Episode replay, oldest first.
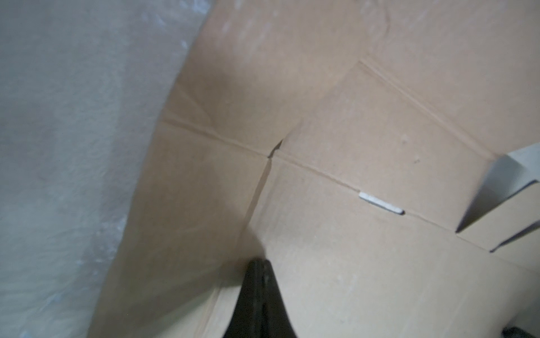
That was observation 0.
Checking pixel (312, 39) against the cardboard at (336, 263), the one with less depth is pixel (312, 39).
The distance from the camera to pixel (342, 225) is 0.097 m.
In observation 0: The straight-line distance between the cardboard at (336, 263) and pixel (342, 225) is 0.021 m.
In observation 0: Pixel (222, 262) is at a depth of 0.083 m.
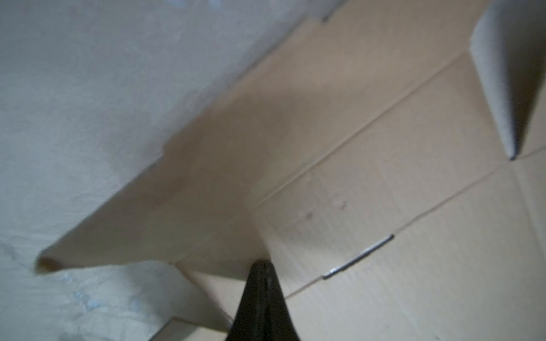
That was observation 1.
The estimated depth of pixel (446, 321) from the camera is 0.105 m.
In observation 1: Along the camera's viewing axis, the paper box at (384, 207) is 0.086 m out.
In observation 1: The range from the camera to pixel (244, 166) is 0.080 m.
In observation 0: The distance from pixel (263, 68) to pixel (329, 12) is 0.031 m.
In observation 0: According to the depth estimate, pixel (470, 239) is 0.130 m from the camera.
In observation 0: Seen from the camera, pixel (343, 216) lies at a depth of 0.096 m.
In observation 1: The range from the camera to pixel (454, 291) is 0.099 m.
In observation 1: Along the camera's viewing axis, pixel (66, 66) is 0.070 m out.
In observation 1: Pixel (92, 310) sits 0.104 m from the camera.
